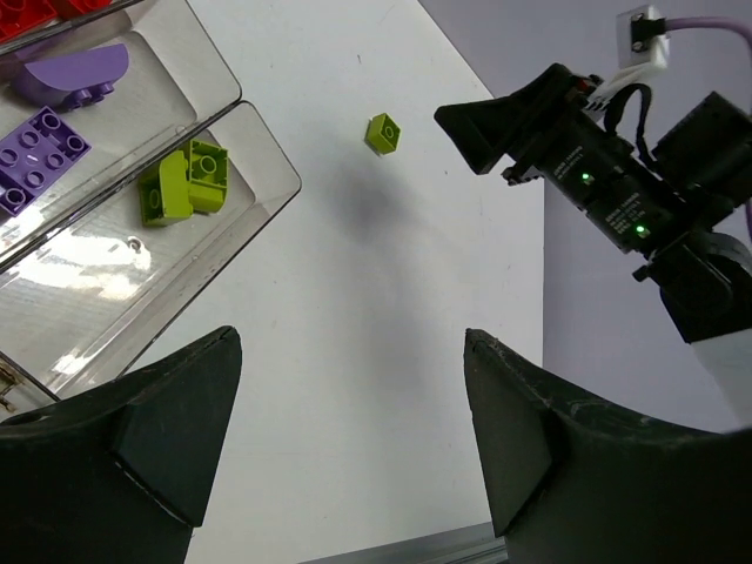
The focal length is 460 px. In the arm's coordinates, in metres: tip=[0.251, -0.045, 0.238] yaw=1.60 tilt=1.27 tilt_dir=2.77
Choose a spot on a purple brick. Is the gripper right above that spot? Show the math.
Purple brick: at (38, 153)
Spot straight below the gripper: (81, 355)
Gap right in the image ≈ -0.044 m
Gap up in the image ≈ 0.114 m
Image right, in the arm's axes = (cos(yaw), sin(yaw)) = (cos(1.60), sin(1.60)) = (-0.029, 1.000)
Image up, in the arm's axes = (-sin(yaw), cos(yaw)) = (-1.000, -0.029)
Move = gap right × image right + gap up × image up = -0.044 × (-0.029, 1.000) + 0.114 × (-1.000, -0.029) = (-0.113, -0.047) m
New position = tip + move = (0.251, -0.045) + (-0.113, -0.047) = (0.138, -0.092) m
Length of the move = √((-0.113)² + (-0.047)²) = 0.122 m
Lined up (within 0.02 m)? 0.122 ≥ 0.02, so no
